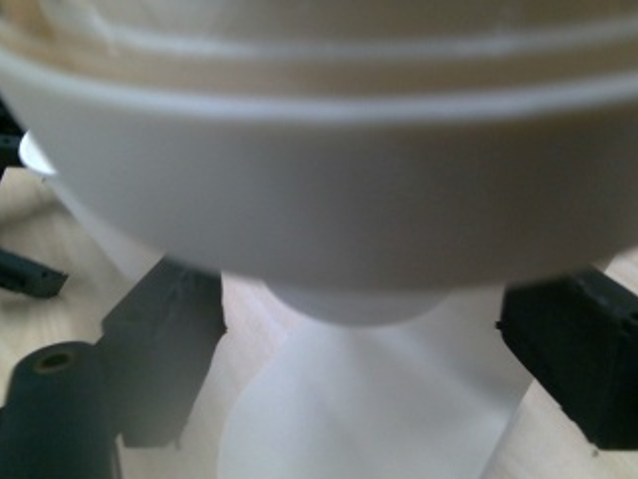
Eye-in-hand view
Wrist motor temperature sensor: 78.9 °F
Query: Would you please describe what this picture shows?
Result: The picture shows a close, blurred view of a smooth, off-white rounded object with a raised rim, with dark gripper jaws on either side and a flat white shape lying on a light surface below.
Query: Which is nearer to us in this shot, the point at (415,386) or the point at (288,306)? Answer in a sentence.
Result: Of the point at (288,306) and the point at (415,386), the one nearer the lens is the point at (415,386).
Query: Give the depth of the point located at (371,400) relative to the camera. Round it. Answer in a sentence.
Result: In this image, the depth of the point located at (371,400) is roughly 0.19 m.
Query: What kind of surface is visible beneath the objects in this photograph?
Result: A light, wood-like surface
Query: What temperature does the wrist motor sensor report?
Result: 78.9 °F
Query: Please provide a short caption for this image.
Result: A large, pale rounded object appears close to the camera, above the dark jaws of a gripper.
